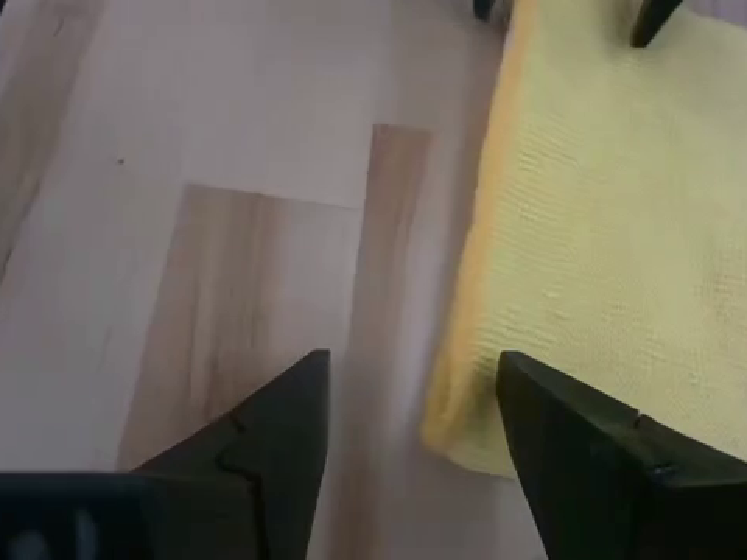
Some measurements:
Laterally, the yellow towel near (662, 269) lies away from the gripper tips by 2.5 inches right.
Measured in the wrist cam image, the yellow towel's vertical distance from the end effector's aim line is 0.5 inches up.
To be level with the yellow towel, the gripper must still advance 1.0 inches.
